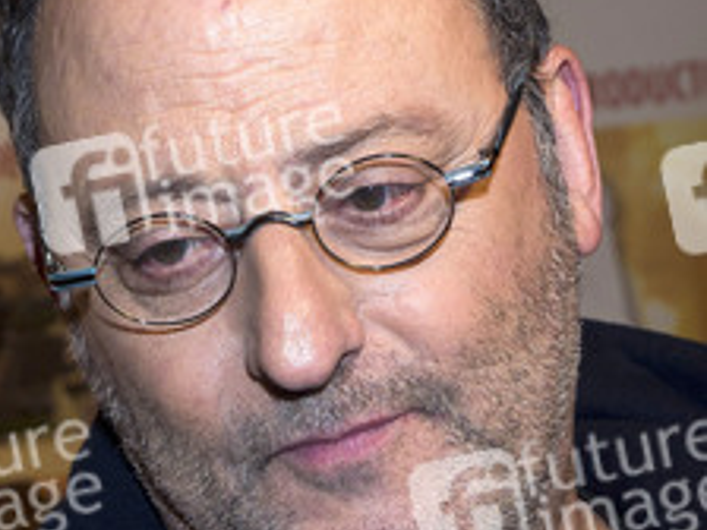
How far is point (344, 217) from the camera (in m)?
0.677
